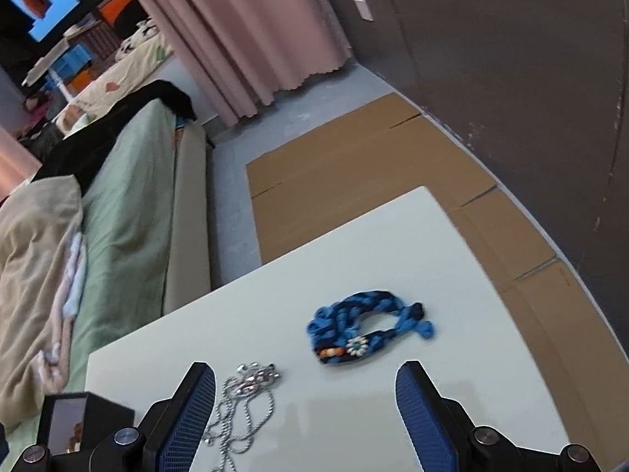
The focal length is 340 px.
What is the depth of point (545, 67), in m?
0.367
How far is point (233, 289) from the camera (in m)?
0.325
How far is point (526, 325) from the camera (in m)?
0.575
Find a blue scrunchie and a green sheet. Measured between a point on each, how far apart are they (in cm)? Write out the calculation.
Blue scrunchie: at (336, 341), depth ≈ 23.5 cm
Green sheet: at (127, 203), depth ≈ 66.7 cm
Difference across the image ≈ 46.1 cm
Depth difference = 66.7 - 23.5 = 43.2 cm
Straight-line distance = √(difference across the image² + depth difference²) = √(46.1² + 43.2²) = 63.2 cm
